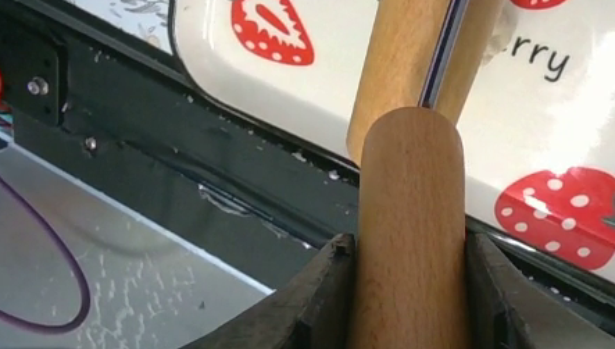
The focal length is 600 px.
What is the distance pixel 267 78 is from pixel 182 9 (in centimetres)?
6.9

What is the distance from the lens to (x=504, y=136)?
32.1 cm

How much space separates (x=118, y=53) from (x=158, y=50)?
38 millimetres

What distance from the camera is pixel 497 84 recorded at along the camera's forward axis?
1.020 feet

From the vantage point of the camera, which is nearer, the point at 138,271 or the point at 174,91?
the point at 174,91

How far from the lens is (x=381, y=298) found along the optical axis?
0.393 ft

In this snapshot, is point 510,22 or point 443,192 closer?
point 443,192

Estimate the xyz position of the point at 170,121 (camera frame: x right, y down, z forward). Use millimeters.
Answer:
(-95, -37, 446)

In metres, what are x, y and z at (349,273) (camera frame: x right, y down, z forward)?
(0.009, 0.021, 0.128)

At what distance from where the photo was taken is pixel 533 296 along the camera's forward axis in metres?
0.094

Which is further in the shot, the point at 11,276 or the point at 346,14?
the point at 11,276

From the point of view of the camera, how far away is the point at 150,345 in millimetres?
578

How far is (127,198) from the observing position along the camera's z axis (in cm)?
50.1

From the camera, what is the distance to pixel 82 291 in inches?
21.71

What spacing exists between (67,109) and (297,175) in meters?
0.198

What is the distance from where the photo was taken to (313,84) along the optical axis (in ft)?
1.214

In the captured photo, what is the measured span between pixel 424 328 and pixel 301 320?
0.032m
